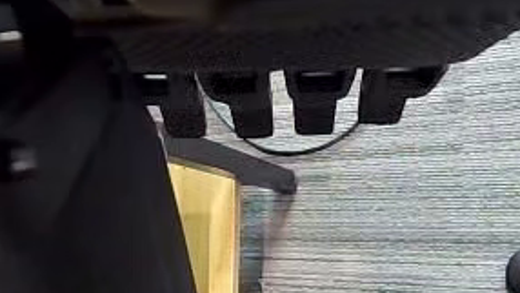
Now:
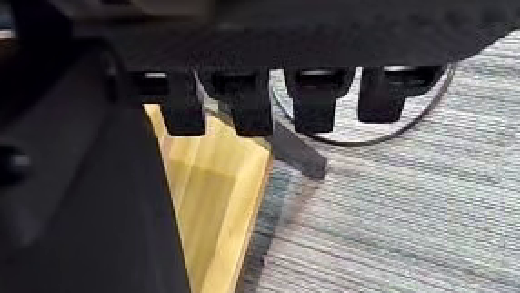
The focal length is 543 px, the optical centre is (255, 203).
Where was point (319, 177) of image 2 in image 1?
[291, 190]
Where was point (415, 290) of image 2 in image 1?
[412, 273]
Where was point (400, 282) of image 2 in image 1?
[396, 270]
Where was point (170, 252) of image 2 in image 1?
on the gripper
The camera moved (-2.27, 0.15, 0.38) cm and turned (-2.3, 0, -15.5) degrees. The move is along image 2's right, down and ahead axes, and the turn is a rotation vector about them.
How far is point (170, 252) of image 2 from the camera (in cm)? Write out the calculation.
In image 1: it moves with the camera, so can't triangulate
Depth by eye ~ 6.5 cm
